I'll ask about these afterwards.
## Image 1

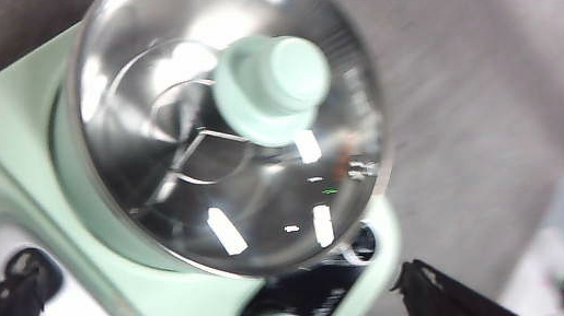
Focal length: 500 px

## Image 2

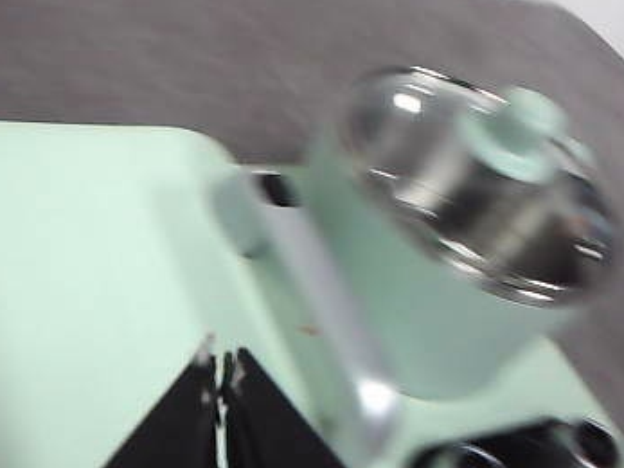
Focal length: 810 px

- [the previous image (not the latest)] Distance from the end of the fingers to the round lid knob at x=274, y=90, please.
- 8.7 cm.
